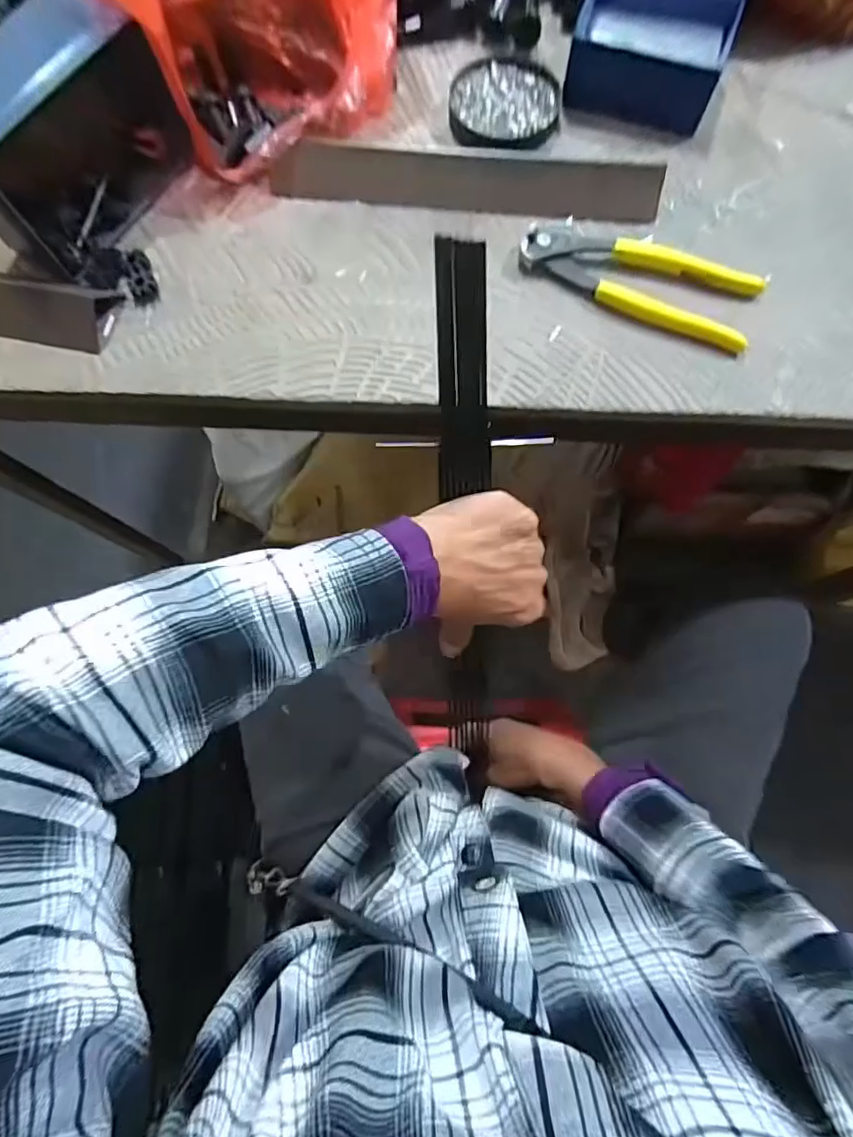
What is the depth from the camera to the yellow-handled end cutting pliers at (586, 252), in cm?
38.2
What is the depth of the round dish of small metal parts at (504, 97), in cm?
43.4
